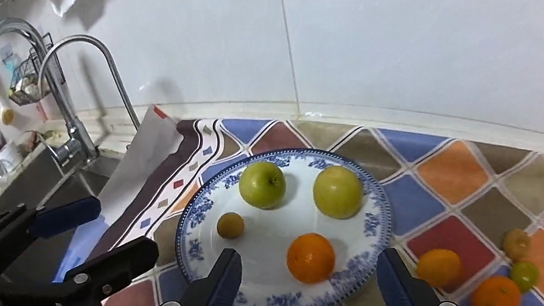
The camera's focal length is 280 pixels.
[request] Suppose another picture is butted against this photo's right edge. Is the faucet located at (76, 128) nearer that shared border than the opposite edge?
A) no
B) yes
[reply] A)
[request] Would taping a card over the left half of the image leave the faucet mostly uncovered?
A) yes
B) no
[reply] B)
